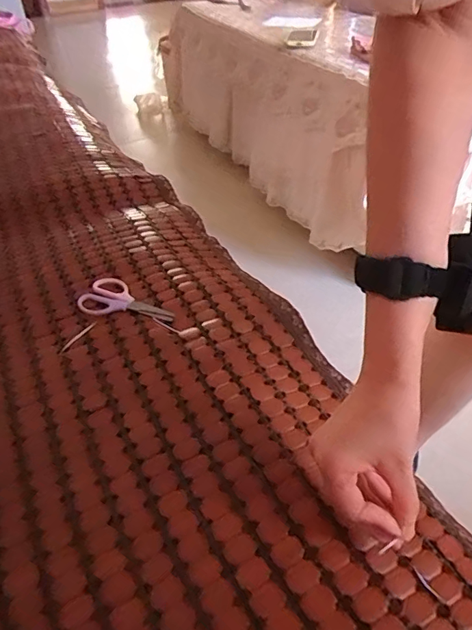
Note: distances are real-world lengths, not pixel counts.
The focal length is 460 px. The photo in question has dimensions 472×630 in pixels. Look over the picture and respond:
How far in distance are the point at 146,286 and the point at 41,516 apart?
282 millimetres

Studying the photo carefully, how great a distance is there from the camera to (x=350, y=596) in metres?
0.313

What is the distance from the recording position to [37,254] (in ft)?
2.067

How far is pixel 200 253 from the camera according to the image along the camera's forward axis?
627 mm

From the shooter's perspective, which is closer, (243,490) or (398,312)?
(398,312)

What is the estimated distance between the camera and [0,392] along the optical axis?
45.0 centimetres

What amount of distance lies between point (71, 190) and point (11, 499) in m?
0.541

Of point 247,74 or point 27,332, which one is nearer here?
point 27,332

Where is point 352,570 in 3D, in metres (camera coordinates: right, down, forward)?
(0.082, 0.180, 0.325)

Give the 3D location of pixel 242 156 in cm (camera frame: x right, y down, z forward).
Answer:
(2.1, -52.3, 152.1)

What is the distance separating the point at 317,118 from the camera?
1.117 m

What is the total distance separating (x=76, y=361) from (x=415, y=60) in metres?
0.392

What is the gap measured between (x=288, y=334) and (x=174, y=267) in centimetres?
18.3

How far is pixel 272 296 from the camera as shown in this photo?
550 millimetres

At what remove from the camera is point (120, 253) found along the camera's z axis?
61.7 cm

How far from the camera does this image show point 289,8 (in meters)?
1.622

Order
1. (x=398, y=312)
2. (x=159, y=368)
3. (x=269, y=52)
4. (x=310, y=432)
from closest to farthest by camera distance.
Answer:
(x=398, y=312) < (x=310, y=432) < (x=159, y=368) < (x=269, y=52)

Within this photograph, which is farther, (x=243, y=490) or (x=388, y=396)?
(x=243, y=490)

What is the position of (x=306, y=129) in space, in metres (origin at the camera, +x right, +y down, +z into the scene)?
(0.176, -0.465, 1.153)

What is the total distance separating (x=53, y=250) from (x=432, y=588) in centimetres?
56.9

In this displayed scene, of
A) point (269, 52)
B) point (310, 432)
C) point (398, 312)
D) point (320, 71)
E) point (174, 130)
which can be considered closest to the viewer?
point (398, 312)

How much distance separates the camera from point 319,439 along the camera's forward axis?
316 millimetres

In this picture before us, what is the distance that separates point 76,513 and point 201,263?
33.8 centimetres
